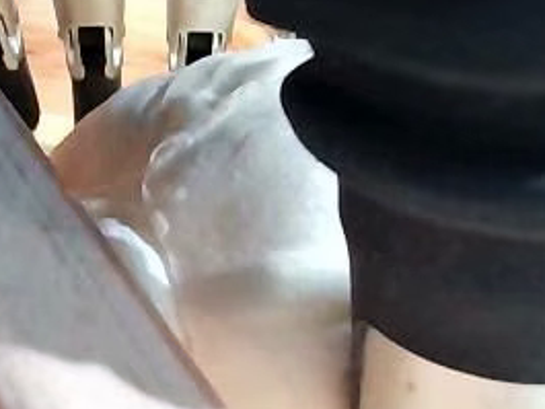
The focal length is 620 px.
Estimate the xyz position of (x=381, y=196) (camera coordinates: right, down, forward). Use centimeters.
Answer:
(1.0, -0.1, 6.3)

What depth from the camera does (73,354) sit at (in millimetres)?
55

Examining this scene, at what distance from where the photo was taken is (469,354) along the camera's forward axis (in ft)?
0.229

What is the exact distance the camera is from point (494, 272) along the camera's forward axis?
64 mm

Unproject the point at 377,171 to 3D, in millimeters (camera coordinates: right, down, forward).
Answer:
(9, -3, 62)

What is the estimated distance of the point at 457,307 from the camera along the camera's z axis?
0.068 meters

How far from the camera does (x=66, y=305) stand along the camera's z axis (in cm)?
5.8

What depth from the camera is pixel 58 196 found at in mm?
66

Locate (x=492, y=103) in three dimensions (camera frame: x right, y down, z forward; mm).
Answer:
(17, -8, 56)

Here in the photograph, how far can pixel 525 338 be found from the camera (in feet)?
0.223

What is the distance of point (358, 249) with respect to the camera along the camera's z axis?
0.230 ft

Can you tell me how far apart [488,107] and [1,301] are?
1.82 inches

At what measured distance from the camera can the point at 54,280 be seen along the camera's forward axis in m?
0.059
